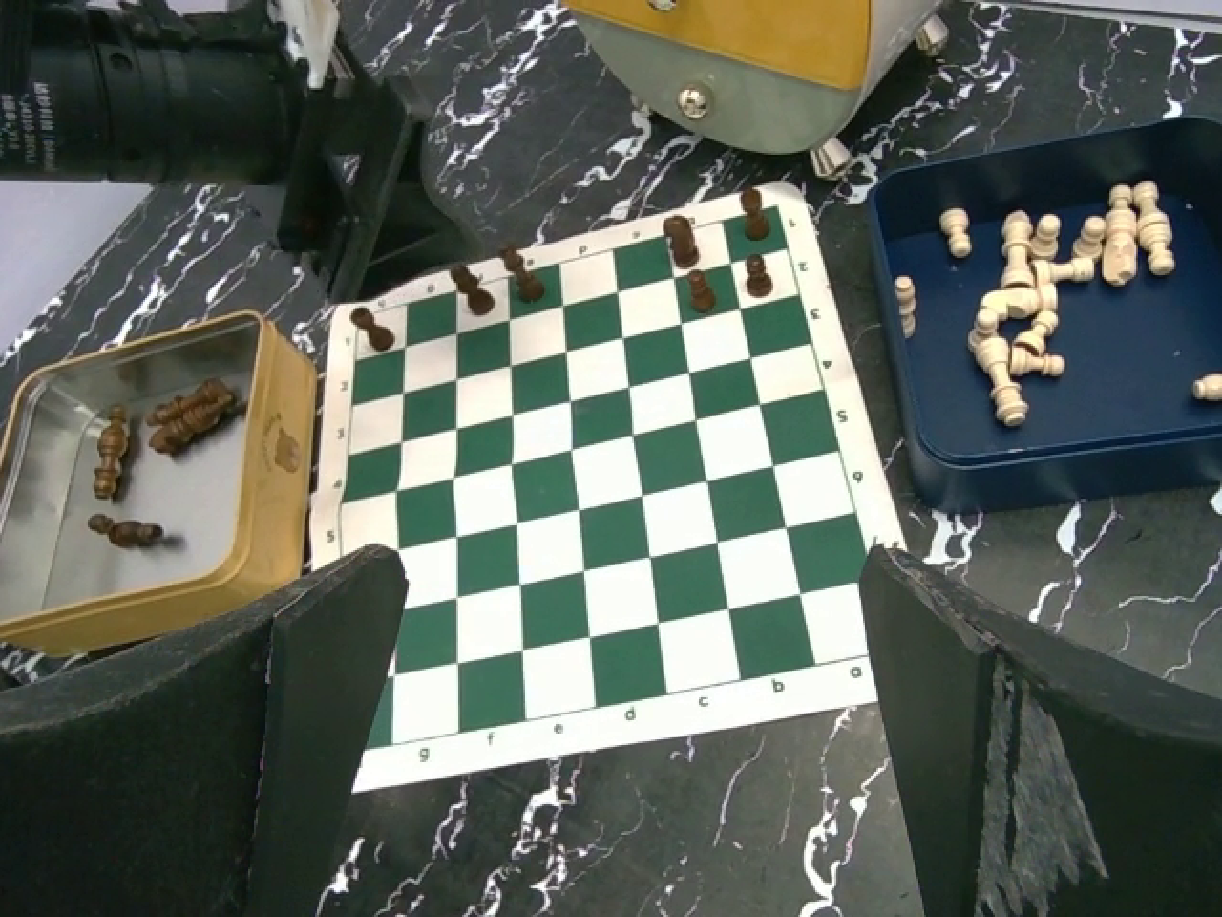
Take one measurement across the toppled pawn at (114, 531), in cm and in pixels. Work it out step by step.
True size ≈ 4.6 cm
Edges: (89, 526), (160, 540)
Apparent size = sqrt((160 - 89)^2 + (540 - 526)^2) = 72 px
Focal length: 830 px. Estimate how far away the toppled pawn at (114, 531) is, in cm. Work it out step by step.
Depth = focal length * true size / apparent size = 830 * 4.6 / 72 = 53.0 cm
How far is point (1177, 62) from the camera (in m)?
0.517
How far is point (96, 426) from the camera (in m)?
0.577
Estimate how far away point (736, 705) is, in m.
0.399
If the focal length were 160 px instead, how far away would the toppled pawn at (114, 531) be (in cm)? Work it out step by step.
Depth = focal length * true size / apparent size = 160 * 4.6 / 72 = 10.2 cm
